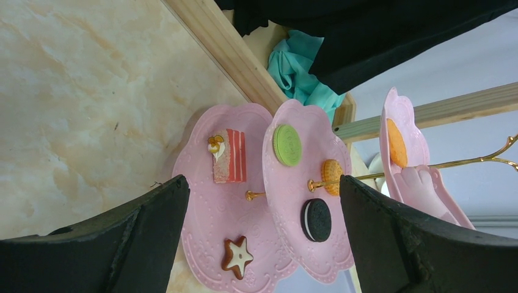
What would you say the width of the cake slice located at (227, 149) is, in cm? 3.9
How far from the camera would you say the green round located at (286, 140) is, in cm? 27.7
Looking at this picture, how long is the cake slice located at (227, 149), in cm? 6.4
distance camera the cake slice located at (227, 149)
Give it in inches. 12.5
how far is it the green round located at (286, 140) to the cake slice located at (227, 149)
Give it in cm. 7.9
